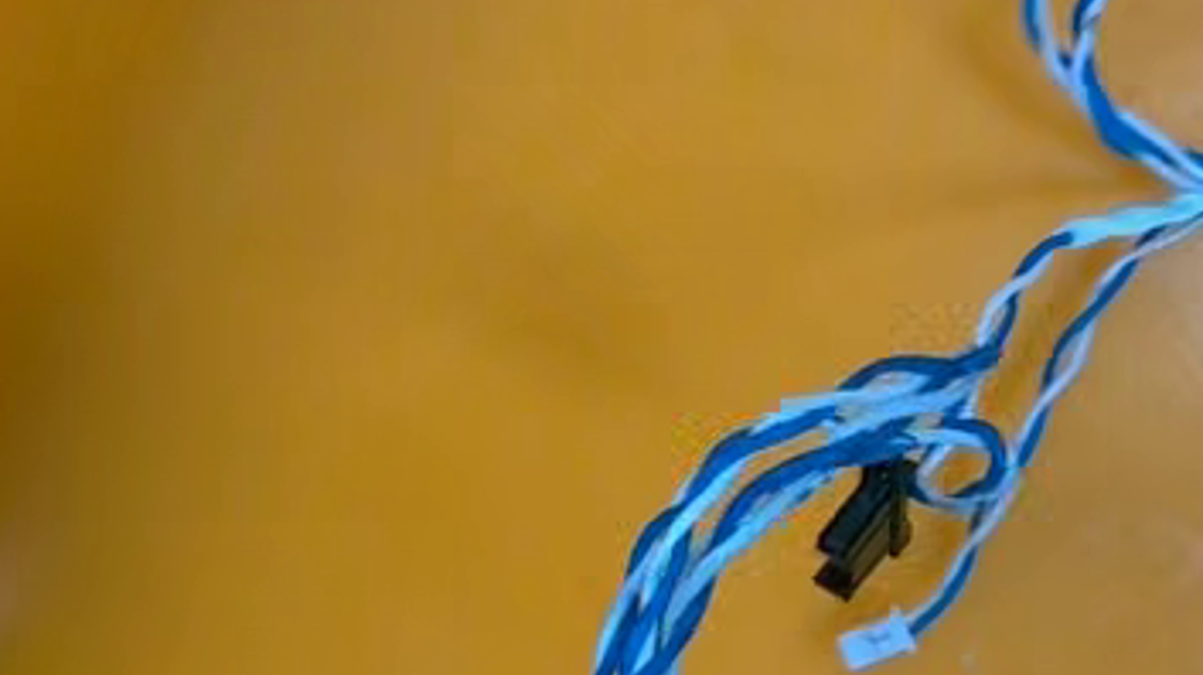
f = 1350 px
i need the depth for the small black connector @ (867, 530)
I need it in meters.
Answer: Its depth is about 0.162 m.
